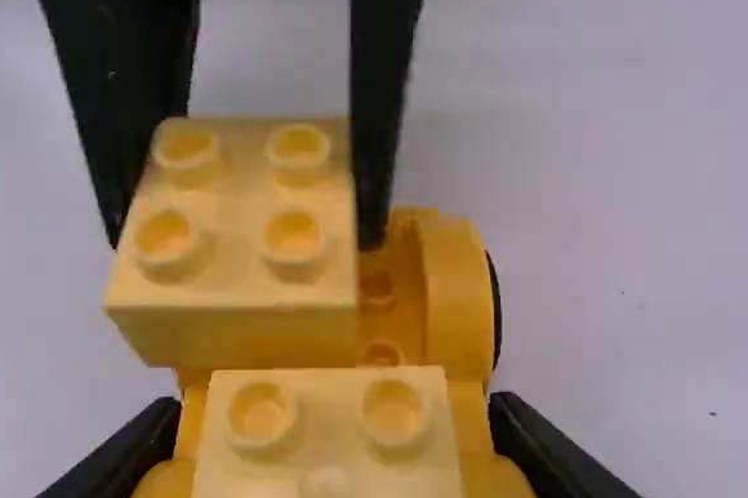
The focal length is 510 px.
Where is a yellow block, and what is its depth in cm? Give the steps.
Pixel: (236, 275)
Endpoints: (119, 245), (355, 245)
Span in the image = 355 - 119 = 236 px
True span ≈ 3.2 cm
Distance from the camera = focal length · true span / span in the image = 510 · 3.2 / 236 = 6.9 cm
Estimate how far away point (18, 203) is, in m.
0.143
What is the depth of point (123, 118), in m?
0.071
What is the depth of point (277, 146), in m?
0.075
